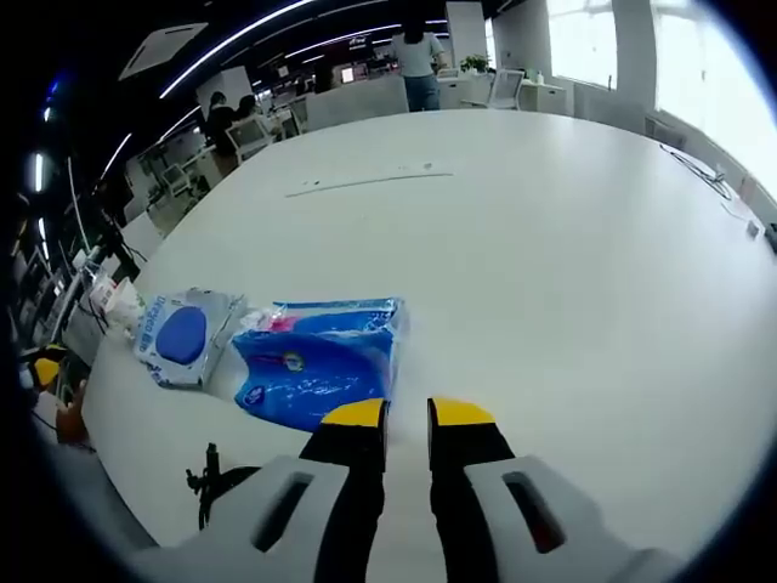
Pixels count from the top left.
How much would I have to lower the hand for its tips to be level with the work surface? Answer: The drop is 0.036 meters.
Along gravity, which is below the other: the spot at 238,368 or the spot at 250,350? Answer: It's the spot at 238,368.
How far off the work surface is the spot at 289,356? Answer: Its height is 0.017 meters.
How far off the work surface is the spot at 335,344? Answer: It's 0.026 meters up.
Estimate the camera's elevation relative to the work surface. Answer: The camera is at 0.168 meters.
